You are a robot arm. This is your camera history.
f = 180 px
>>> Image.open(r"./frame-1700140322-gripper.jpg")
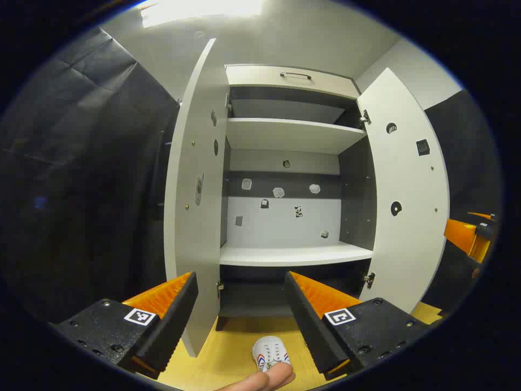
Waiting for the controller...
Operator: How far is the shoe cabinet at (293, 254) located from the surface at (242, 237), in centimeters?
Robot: 24.9 cm.
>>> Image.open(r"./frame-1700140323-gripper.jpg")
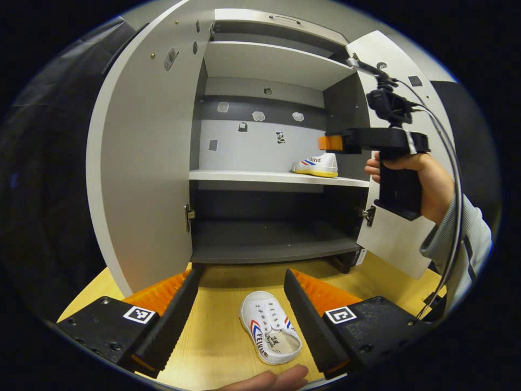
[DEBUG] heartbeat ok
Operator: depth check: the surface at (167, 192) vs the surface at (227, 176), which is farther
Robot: The surface at (227, 176).
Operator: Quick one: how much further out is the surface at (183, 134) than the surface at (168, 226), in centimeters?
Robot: 5.1 cm.
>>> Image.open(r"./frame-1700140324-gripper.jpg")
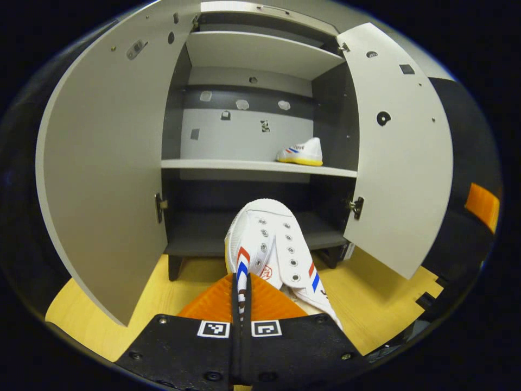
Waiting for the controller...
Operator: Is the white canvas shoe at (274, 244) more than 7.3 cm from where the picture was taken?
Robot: Yes.
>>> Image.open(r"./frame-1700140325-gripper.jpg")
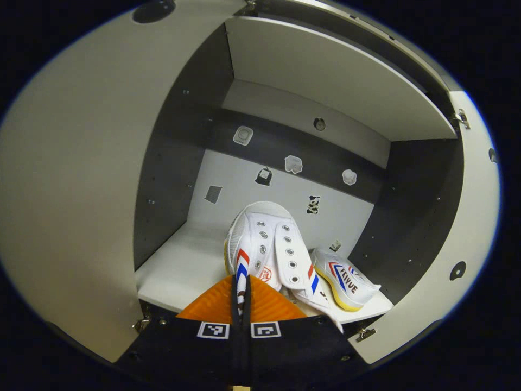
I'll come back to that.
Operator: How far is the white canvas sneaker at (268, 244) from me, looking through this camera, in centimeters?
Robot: 17.8 cm.
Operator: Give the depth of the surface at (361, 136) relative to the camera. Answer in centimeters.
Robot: 37.9 cm.
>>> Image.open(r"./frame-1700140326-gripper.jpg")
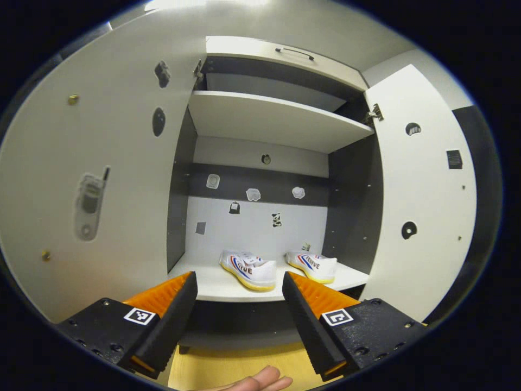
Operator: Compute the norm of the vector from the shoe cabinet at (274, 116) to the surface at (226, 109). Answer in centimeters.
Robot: 12.2 cm.
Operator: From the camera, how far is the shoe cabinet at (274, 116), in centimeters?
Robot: 40.2 cm.
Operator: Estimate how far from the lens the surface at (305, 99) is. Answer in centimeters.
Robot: 49.9 cm.
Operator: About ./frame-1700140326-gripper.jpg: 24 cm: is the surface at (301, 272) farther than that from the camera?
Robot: Yes.
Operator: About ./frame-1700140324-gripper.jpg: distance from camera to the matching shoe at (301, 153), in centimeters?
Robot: 39.2 cm.
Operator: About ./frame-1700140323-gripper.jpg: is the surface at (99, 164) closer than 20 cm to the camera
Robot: Yes.
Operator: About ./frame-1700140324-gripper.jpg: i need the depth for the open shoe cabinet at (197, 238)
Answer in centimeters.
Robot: 36.9 cm.
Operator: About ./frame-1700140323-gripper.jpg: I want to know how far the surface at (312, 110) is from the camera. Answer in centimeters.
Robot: 62.1 cm.
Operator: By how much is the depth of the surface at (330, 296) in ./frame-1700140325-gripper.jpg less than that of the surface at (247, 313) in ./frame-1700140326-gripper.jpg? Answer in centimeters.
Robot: 17.3 cm.
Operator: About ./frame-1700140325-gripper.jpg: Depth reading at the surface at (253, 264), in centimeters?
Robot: 15.4 cm.
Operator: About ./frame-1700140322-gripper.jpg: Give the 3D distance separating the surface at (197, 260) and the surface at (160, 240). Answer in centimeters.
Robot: 86.9 cm.
